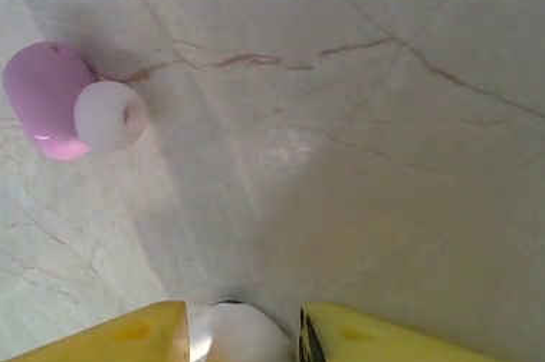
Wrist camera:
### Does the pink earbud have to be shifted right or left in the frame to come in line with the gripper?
right

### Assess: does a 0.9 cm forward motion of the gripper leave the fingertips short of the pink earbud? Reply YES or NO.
YES

